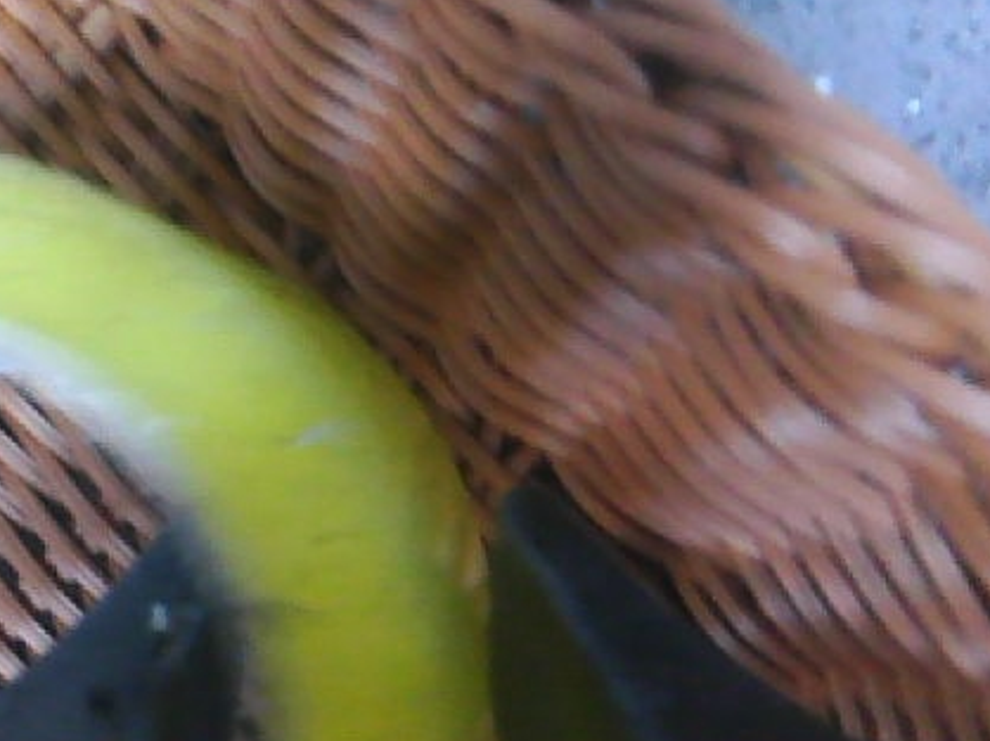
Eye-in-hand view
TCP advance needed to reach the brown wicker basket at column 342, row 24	31 mm.
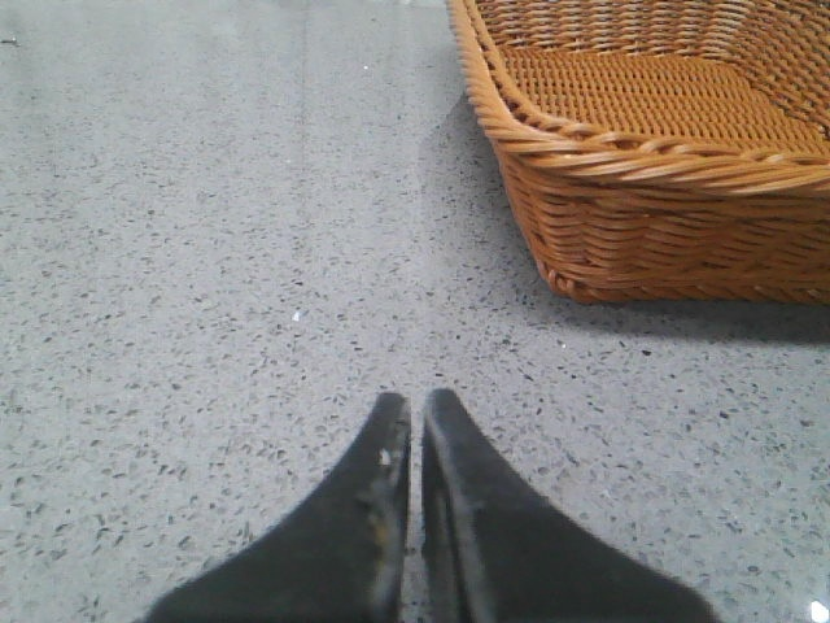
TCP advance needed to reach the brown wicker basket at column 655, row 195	72 mm.
